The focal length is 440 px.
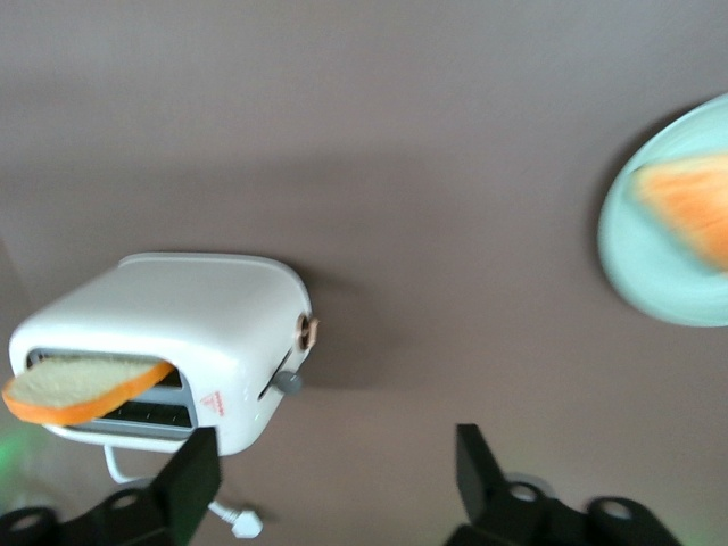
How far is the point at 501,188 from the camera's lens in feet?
1.316

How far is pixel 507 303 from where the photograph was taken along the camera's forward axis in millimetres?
443

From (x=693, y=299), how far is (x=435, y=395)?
10.68 inches

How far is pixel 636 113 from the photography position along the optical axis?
0.360 meters

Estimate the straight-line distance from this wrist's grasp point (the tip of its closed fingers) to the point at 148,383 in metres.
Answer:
0.244

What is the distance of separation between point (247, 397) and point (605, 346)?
352mm

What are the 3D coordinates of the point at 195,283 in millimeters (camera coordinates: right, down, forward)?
(-162, 9, 407)

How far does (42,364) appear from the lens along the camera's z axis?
344mm

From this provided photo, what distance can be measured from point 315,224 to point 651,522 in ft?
1.269

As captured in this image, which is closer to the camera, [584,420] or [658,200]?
[658,200]

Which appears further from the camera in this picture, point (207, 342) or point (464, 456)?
point (207, 342)

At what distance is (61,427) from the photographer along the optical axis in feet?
1.238

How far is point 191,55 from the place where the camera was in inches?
15.75

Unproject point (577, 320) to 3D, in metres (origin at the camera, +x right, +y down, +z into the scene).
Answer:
(0.209, 0.046, 0.438)

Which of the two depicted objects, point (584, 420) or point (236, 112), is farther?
point (584, 420)

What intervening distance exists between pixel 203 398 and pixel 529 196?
1.084ft

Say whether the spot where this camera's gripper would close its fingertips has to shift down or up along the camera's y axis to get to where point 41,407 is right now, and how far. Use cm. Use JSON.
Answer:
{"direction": "down", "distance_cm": 3.9}

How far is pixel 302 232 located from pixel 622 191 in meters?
0.298

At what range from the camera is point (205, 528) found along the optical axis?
2.187ft

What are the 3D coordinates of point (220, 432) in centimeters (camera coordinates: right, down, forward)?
(-12.2, 13.0, 35.6)

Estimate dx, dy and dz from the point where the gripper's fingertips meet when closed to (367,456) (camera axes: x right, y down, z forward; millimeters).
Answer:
(8, 178, 399)

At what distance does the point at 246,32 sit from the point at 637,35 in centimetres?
32.4

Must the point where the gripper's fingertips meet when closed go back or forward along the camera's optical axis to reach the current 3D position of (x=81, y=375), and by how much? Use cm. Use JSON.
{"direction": "forward", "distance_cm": 17.4}

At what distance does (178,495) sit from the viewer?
0.360 feet

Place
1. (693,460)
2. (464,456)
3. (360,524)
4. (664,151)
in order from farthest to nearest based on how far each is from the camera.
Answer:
1. (360,524)
2. (693,460)
3. (664,151)
4. (464,456)

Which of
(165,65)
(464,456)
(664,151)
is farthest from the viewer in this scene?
(165,65)

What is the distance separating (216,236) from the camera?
18.39 inches
